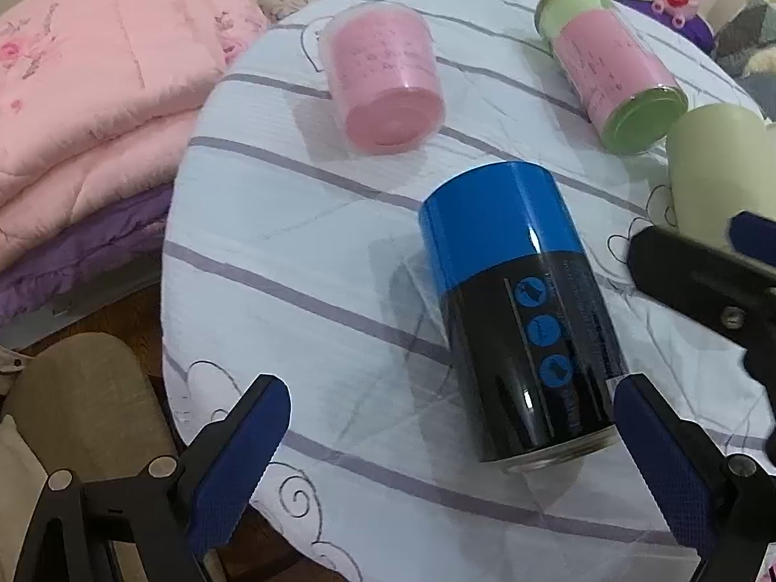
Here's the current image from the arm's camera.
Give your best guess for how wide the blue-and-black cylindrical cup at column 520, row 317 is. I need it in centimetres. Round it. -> 6 centimetres.
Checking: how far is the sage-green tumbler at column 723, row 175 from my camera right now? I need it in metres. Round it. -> 0.19 metres.
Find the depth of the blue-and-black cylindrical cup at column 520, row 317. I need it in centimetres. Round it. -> 13 centimetres.
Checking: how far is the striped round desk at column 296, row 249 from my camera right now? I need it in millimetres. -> 193 millimetres.
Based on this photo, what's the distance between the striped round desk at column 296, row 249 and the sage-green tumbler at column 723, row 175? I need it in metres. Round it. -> 0.23 metres.
